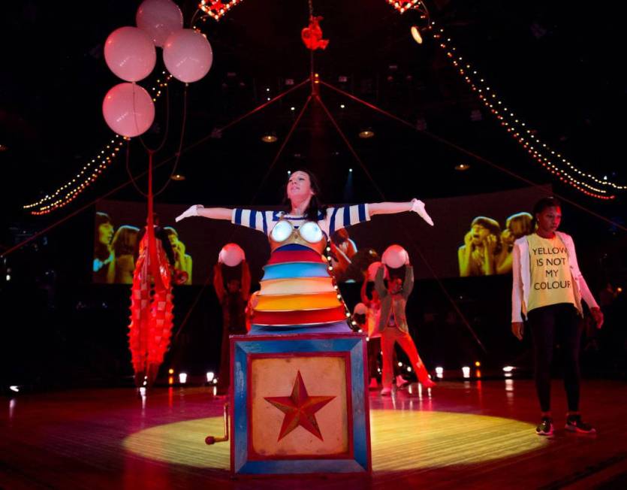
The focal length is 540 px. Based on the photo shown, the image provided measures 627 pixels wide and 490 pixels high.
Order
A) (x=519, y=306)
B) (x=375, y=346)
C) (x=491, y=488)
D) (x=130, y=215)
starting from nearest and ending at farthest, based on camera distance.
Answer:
1. (x=491, y=488)
2. (x=519, y=306)
3. (x=375, y=346)
4. (x=130, y=215)

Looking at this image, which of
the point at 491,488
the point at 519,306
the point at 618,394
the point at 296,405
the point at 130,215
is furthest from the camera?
the point at 130,215

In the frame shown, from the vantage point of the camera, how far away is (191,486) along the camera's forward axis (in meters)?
2.24

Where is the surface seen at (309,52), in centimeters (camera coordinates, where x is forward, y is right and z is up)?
(962, -7, 342)

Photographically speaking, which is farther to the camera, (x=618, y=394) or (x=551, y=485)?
(x=618, y=394)

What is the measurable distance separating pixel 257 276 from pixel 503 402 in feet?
26.1

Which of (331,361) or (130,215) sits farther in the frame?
(130,215)

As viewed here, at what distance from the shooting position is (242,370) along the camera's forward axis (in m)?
2.53

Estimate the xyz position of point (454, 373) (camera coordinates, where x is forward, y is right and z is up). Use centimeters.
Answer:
(1031, 270, -246)

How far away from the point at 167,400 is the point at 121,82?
4.92 m

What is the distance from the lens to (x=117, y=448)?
3178 mm

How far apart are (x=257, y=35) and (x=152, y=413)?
21.4 feet

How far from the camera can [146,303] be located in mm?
4922

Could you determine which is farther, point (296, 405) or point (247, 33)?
point (247, 33)

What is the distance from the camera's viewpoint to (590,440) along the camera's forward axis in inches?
123

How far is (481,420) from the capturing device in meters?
4.09

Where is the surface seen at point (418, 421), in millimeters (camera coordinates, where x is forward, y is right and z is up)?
(4141, 806, -1350)

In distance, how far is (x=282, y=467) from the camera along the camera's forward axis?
242 centimetres

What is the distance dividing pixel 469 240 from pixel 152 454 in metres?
9.86

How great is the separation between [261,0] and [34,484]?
7.29 m

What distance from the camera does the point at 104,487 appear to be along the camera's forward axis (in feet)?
7.37

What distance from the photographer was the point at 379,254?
39.2ft

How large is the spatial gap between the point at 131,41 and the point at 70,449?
3240 mm
